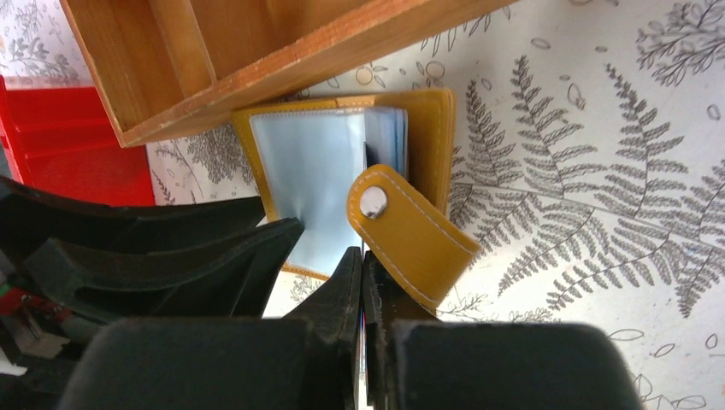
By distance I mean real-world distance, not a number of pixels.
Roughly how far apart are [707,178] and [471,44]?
0.305 feet

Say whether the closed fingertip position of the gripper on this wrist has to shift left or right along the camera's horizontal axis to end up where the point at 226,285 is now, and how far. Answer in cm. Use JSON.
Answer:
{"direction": "left", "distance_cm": 6.3}

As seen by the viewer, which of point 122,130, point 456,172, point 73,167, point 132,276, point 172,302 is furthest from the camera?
point 73,167

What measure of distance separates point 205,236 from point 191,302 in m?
0.050

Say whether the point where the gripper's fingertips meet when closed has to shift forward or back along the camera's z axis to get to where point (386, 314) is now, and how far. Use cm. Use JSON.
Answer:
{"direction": "back", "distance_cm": 6.9}

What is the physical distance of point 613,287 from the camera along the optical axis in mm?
146

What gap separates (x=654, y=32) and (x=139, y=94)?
0.235 meters

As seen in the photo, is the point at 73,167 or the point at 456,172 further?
the point at 73,167

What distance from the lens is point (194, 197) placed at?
26.1cm

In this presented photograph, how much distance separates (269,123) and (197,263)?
72 millimetres

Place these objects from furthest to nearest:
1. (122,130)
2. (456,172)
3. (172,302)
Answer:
(122,130), (456,172), (172,302)

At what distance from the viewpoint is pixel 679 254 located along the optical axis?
0.433 ft

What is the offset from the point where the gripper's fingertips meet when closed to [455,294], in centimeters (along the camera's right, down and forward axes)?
(4.5, 2.4, 3.3)

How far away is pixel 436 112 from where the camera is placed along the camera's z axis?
136 millimetres

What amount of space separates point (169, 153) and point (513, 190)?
0.746 ft

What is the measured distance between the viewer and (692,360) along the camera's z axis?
141 mm

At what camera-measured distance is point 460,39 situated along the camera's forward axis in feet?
0.476

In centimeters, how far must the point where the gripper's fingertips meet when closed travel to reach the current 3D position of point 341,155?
4.3

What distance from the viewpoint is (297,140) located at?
16.9cm

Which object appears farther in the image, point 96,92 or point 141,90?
point 96,92

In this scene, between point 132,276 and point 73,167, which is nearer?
point 132,276

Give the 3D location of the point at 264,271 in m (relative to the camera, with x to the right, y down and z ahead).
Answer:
(-0.052, 0.032, 0.188)

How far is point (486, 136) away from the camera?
0.498 feet

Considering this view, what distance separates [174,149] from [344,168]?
0.156 metres

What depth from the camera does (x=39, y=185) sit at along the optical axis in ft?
0.691

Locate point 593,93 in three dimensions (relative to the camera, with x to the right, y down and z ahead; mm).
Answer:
(80, -41, 129)

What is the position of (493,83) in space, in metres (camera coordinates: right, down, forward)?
(0.050, -0.049, 0.144)
